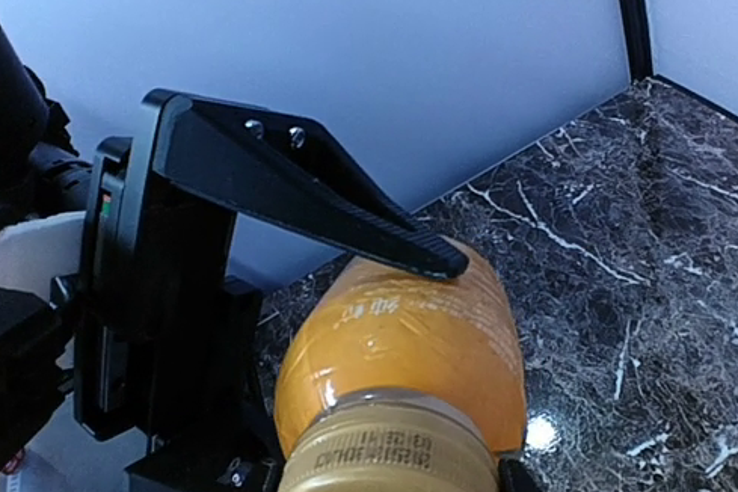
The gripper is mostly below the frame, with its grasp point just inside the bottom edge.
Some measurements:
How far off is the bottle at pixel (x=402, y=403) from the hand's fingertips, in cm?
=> roughly 2.1 centimeters
